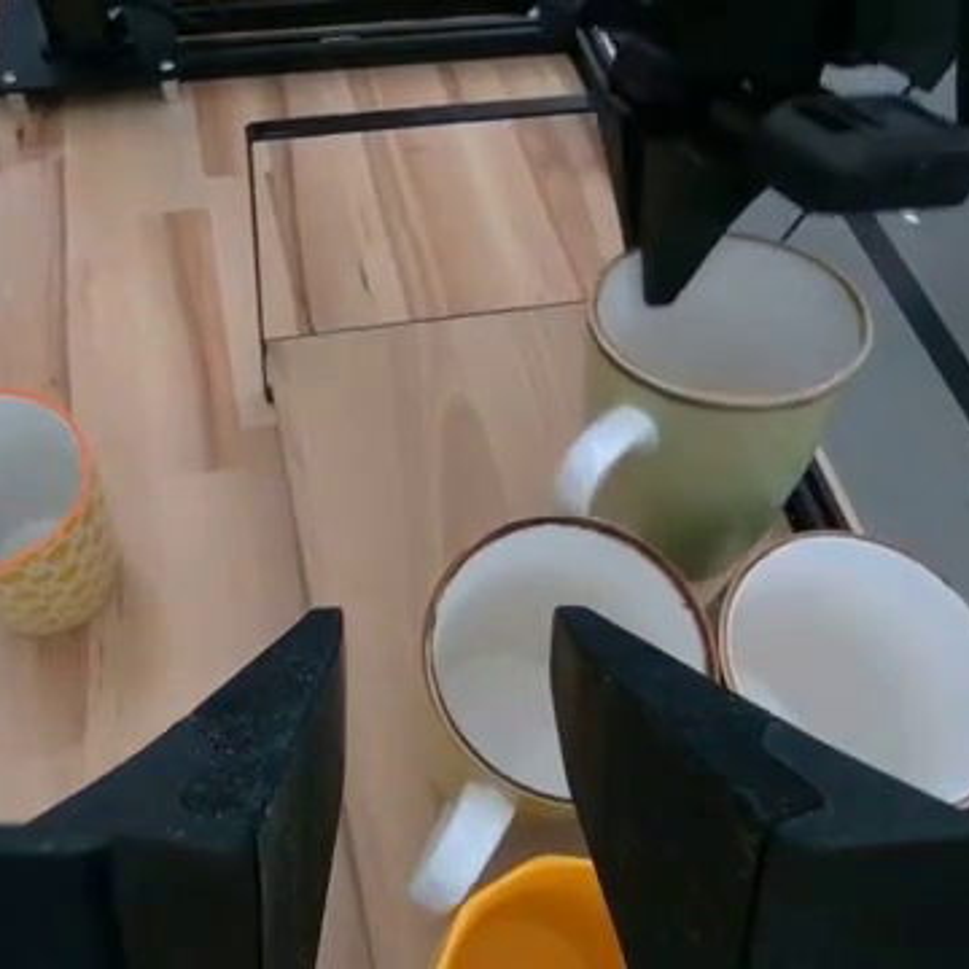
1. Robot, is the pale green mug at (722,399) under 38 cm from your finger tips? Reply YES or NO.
YES
